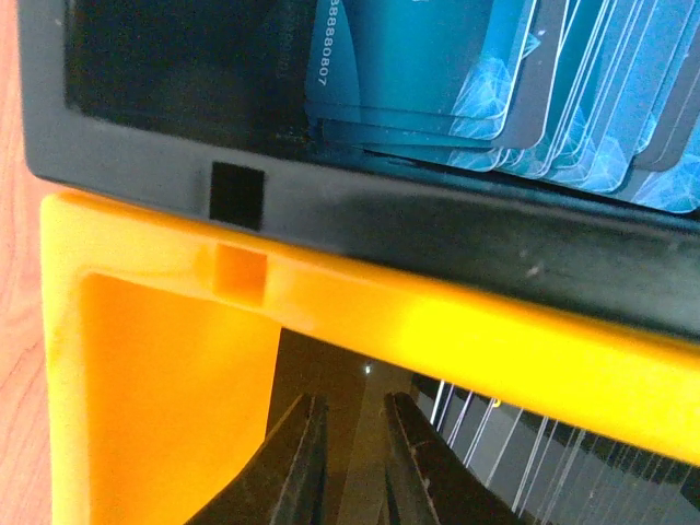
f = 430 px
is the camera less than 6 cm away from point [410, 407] no
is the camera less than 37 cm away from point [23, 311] yes
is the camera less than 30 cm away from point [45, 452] yes
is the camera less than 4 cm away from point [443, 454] no
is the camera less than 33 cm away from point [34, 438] yes
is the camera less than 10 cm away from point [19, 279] no
